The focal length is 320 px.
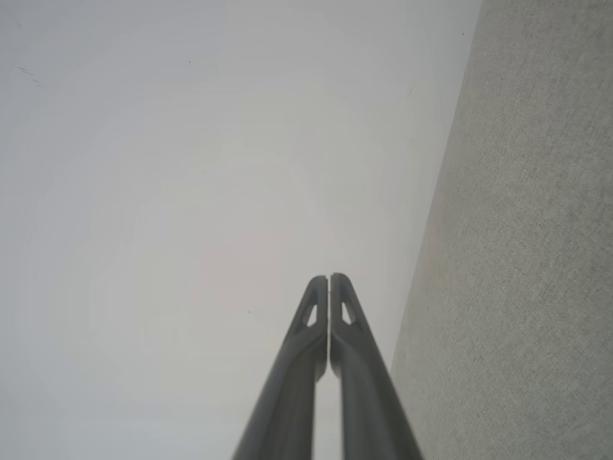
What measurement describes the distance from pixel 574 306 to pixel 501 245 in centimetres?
7.7

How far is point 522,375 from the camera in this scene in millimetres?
196

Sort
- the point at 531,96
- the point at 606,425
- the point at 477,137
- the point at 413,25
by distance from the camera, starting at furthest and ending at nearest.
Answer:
the point at 413,25 → the point at 477,137 → the point at 531,96 → the point at 606,425

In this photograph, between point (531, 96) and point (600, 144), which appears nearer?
point (600, 144)

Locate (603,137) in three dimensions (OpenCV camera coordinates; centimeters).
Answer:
(14.6, -4.5, 14.1)

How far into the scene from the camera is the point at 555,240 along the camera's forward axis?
6.76 inches

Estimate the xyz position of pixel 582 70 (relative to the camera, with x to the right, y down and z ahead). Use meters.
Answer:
(0.150, -0.087, 0.156)

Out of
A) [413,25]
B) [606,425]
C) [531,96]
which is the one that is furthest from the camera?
[413,25]

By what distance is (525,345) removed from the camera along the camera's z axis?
0.194 meters

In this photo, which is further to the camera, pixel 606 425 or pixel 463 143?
pixel 463 143

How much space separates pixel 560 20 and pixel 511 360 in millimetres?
222

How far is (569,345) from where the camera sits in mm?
159

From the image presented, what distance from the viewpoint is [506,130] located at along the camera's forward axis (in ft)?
0.759

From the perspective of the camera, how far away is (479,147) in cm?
27.8

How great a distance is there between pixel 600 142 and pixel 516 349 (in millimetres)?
139

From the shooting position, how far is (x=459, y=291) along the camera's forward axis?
0.979 ft

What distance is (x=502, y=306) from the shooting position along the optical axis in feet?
0.725

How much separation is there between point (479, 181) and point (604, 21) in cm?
14.4

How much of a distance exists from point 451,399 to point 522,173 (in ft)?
0.771

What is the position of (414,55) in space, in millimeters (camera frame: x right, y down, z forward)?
(171, -275, 481)

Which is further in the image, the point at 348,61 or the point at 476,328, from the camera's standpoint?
the point at 348,61

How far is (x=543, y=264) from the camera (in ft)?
0.594

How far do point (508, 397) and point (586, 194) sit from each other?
0.149m
